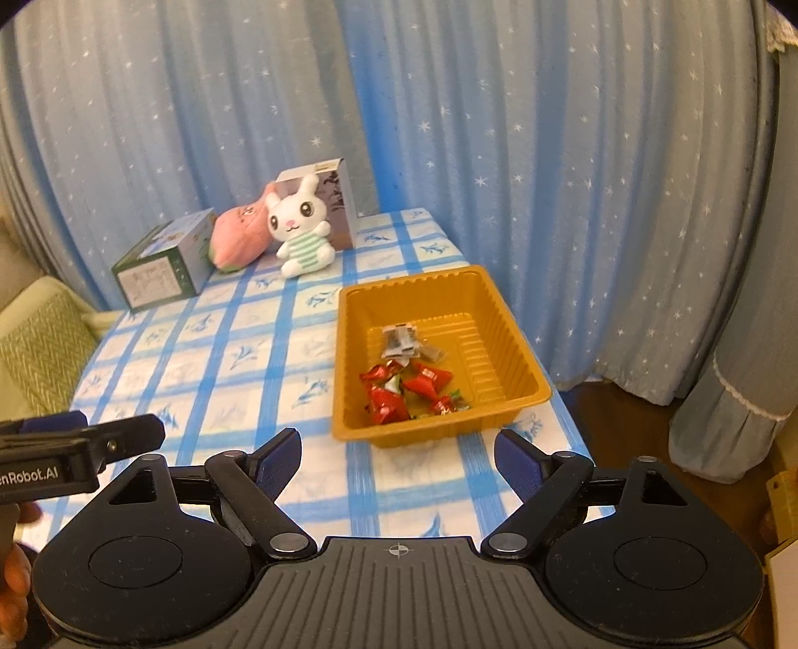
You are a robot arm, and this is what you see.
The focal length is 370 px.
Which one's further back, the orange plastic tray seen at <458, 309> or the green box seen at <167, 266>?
the green box

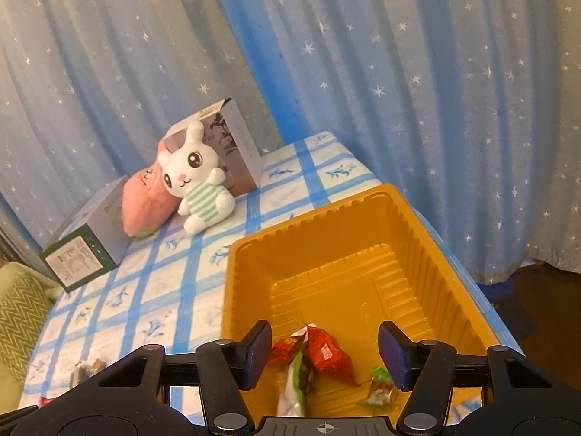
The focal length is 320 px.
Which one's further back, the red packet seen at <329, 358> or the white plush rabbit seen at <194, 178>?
the white plush rabbit

